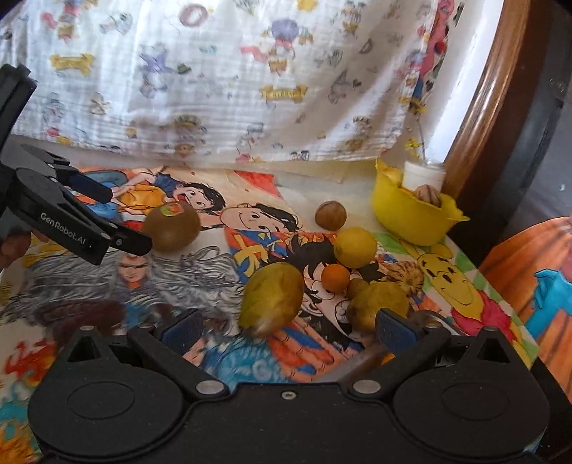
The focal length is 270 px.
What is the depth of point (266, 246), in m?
0.33
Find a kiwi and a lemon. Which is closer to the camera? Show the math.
Kiwi: at (171, 224), depth ≈ 23.9 cm
Lemon: at (354, 245), depth ≈ 32.8 cm
Compare the depths: 23.9 < 32.8
Closer to the camera: kiwi
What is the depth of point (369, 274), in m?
0.36
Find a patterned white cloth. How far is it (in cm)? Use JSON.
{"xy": [225, 81], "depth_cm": 29.3}
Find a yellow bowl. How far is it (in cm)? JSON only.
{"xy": [418, 221], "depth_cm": 42.4}
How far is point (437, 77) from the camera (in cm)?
45.4
